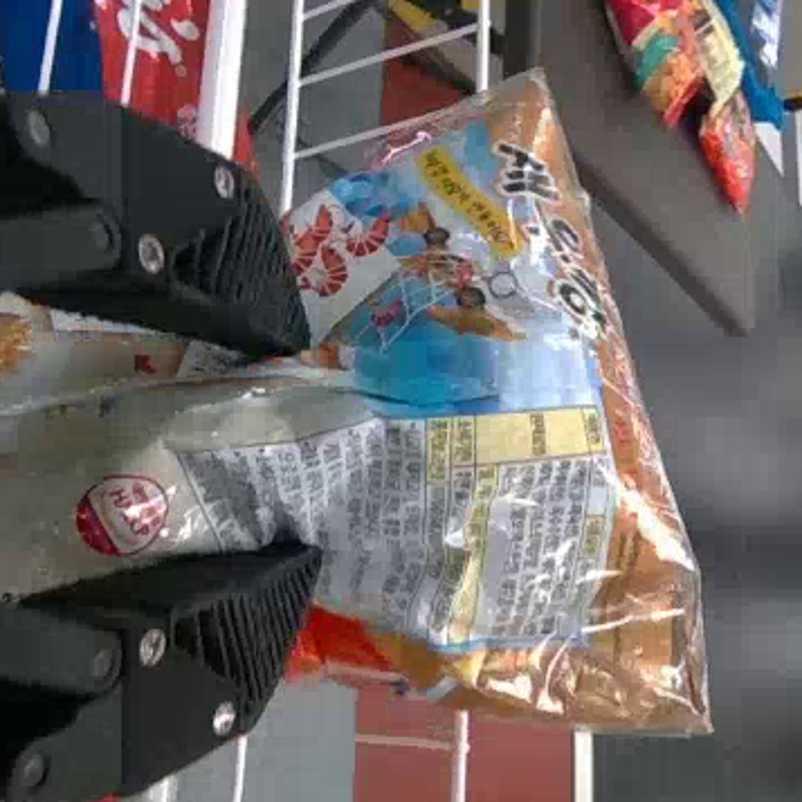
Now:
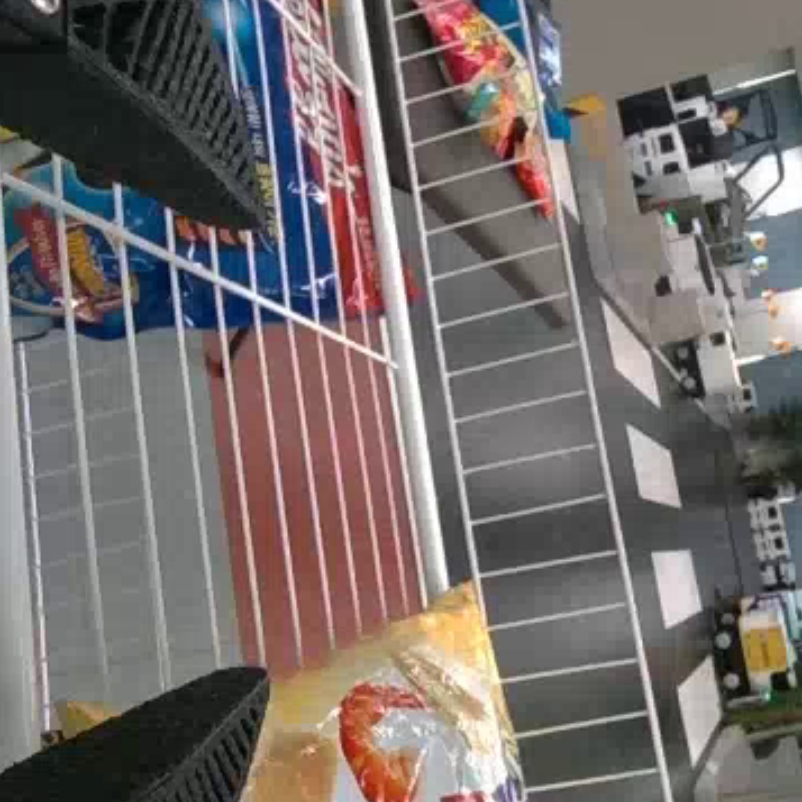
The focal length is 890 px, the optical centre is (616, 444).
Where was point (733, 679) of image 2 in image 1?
out of view
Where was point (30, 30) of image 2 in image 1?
on the gripper
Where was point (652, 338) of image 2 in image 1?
out of view
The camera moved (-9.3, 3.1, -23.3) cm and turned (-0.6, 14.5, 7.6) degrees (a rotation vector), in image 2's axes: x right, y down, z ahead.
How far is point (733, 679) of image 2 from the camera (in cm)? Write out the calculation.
In image 1: out of view, so can't triangulate
Depth by eye ≈ 802.6 cm
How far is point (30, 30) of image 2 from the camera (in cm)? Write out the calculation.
In image 1: it moves with the camera, so can't triangulate
Depth by eye ≈ 10.5 cm
